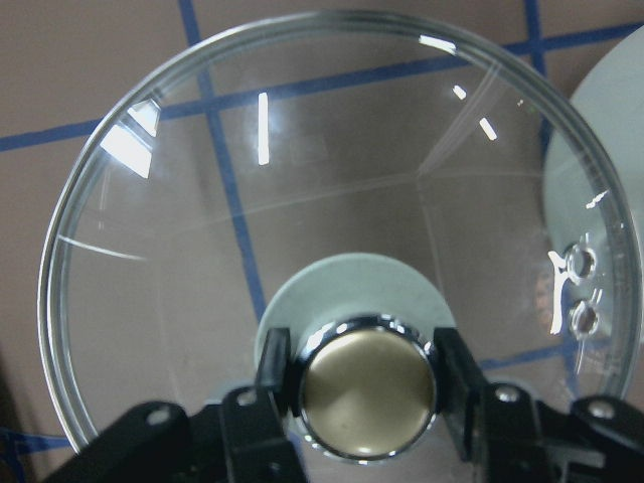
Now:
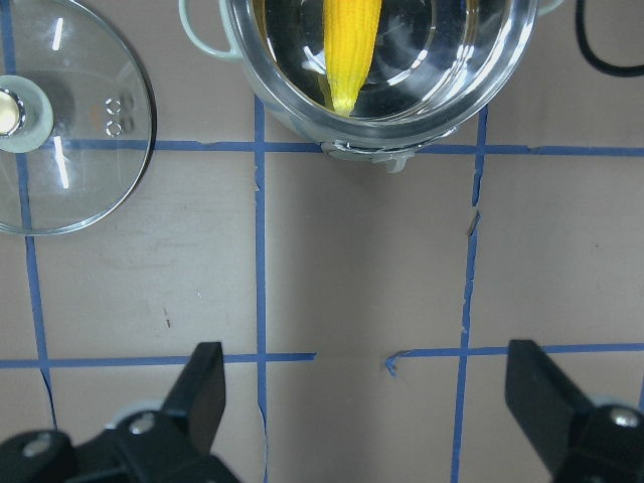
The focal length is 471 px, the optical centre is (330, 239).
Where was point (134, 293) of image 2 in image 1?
out of view
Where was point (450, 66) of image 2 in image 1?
out of view
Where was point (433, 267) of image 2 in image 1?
out of view
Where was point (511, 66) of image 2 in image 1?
out of view
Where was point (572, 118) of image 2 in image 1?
out of view
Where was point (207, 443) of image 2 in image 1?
on the gripper
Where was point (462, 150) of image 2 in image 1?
out of view
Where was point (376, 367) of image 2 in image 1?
out of view
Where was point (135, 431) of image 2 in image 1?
on the gripper
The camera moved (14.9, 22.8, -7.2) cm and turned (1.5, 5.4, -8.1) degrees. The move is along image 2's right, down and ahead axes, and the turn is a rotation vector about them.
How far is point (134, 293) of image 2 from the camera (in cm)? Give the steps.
Match in image 1: out of view, so can't triangulate
Depth ≈ 51.6 cm
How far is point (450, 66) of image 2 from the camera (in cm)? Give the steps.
Match in image 1: out of view, so can't triangulate
Depth ≈ 41.9 cm
